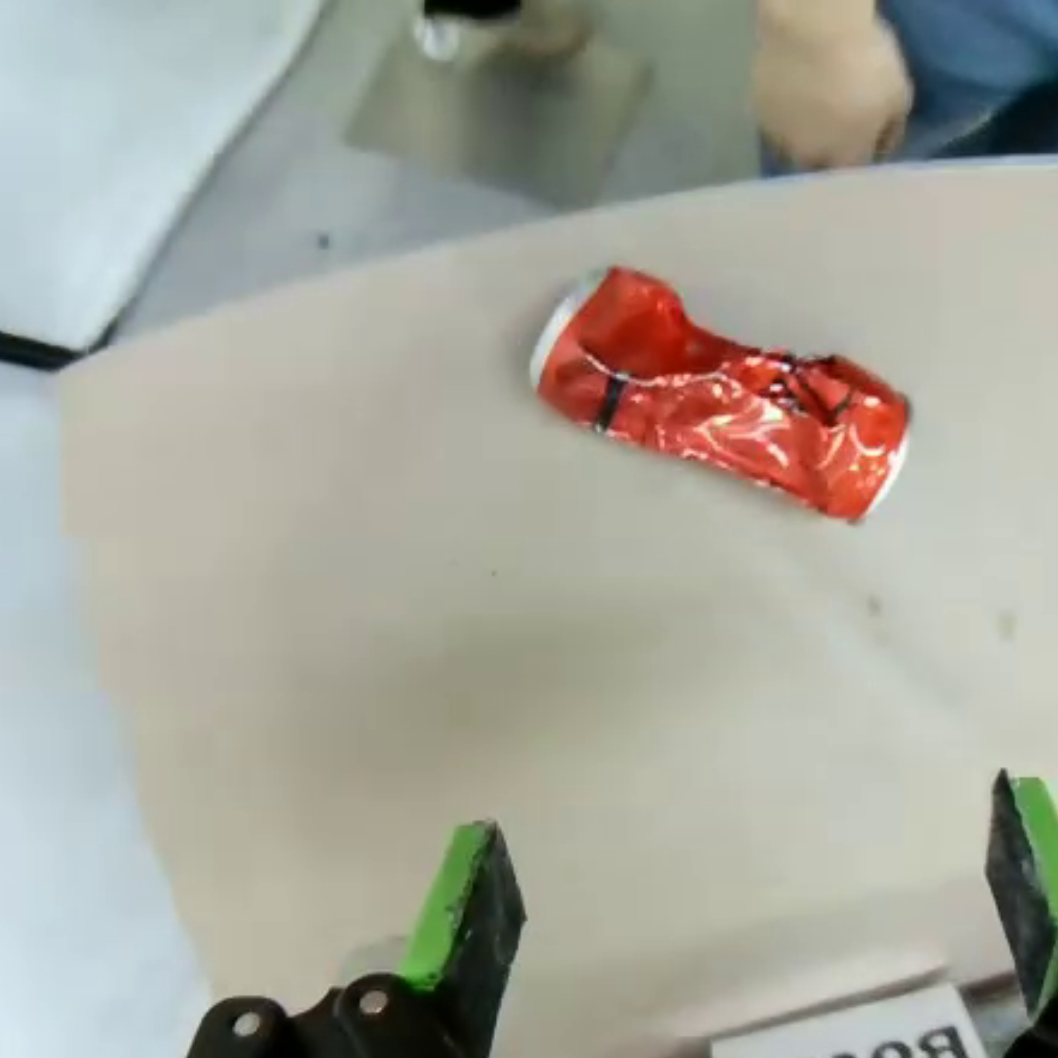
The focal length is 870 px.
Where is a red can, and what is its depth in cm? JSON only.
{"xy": [723, 425], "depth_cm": 28.6}
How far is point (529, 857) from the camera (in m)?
0.34
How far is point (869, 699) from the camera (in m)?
0.34
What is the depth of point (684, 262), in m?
0.32
